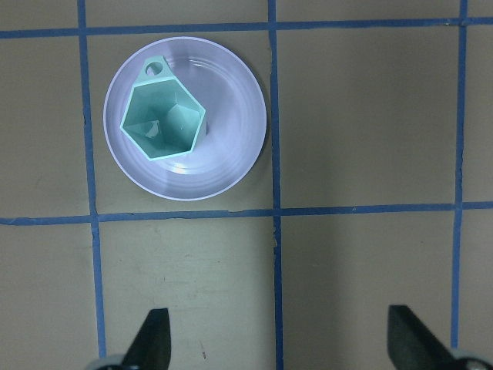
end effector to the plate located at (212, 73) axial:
31.2 cm
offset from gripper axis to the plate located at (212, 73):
left: 6.0 cm, up: 16.6 cm
